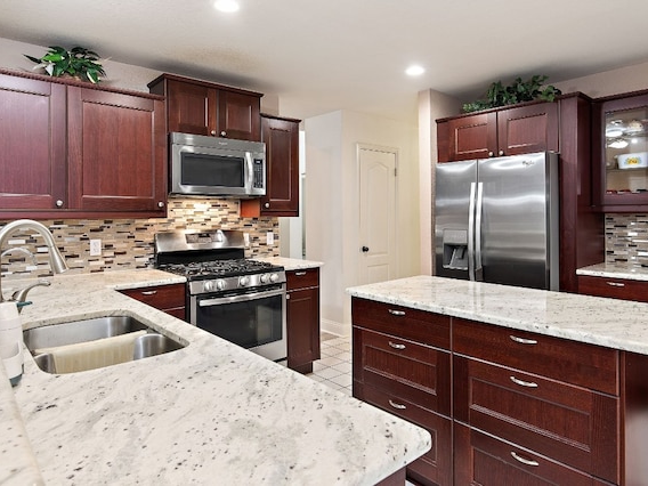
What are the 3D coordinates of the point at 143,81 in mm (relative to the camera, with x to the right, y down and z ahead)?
(-1423, -1270, 3569)

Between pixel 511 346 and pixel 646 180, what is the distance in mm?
2534

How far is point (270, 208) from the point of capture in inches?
156

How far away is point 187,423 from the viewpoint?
87 centimetres

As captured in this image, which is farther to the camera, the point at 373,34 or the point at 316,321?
the point at 316,321

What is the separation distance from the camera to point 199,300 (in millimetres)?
3134

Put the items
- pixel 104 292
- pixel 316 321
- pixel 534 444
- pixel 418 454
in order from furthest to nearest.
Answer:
pixel 316 321, pixel 104 292, pixel 534 444, pixel 418 454

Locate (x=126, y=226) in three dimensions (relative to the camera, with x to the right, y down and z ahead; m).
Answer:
(-1.51, -0.13, 3.46)

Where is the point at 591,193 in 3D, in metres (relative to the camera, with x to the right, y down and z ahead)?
(2.16, -0.40, 3.68)

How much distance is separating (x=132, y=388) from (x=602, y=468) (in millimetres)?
1534

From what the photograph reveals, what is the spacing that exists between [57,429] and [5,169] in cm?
245

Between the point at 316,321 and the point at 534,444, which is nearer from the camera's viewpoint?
the point at 534,444

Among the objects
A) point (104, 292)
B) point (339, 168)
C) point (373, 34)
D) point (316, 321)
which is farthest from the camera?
point (339, 168)

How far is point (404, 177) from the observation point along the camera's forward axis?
224 inches

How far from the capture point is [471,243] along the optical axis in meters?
3.78

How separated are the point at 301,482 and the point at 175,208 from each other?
3.33 meters

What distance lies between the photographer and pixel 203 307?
314cm

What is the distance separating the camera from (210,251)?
388cm

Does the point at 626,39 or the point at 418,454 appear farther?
the point at 626,39

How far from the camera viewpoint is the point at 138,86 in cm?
355

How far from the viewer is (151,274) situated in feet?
10.6

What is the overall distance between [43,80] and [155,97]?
27.3 inches

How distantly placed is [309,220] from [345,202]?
64cm
